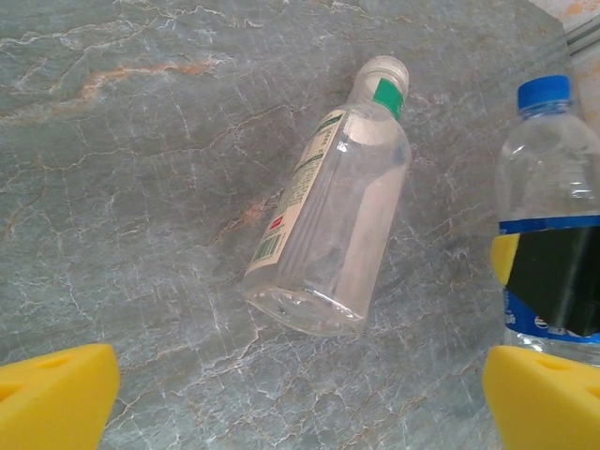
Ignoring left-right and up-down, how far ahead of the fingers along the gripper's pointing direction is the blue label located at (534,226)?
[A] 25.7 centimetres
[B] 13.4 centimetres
B
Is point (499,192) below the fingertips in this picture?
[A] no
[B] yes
A
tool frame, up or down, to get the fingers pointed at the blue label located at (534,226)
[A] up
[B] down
B
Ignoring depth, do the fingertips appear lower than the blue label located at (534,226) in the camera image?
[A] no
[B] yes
B
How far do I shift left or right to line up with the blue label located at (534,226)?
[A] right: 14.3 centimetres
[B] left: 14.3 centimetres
A
